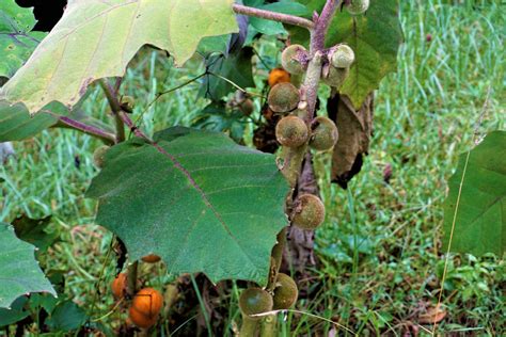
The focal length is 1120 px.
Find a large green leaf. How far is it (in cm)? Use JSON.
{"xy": [194, 203], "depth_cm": 137.7}
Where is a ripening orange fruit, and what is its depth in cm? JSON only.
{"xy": [147, 302], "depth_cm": 166.5}
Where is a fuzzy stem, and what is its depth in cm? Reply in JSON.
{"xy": [272, 16], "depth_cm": 125.2}
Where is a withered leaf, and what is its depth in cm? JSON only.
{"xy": [350, 135], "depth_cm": 179.7}
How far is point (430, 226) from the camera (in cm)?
223.2
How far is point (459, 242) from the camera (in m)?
1.550
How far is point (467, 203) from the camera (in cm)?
156.7
